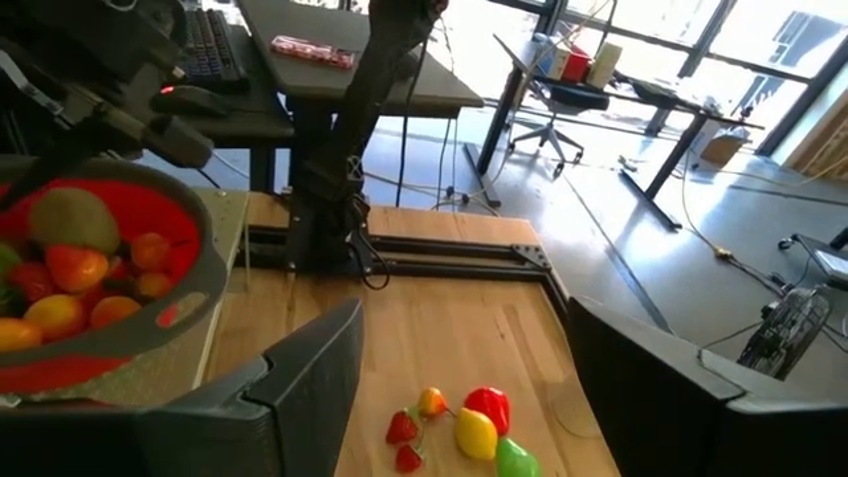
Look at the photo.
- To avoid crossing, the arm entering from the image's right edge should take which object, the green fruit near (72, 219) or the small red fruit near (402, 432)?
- the small red fruit
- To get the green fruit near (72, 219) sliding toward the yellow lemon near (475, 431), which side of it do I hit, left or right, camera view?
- left
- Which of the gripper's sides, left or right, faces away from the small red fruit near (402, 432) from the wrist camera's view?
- right
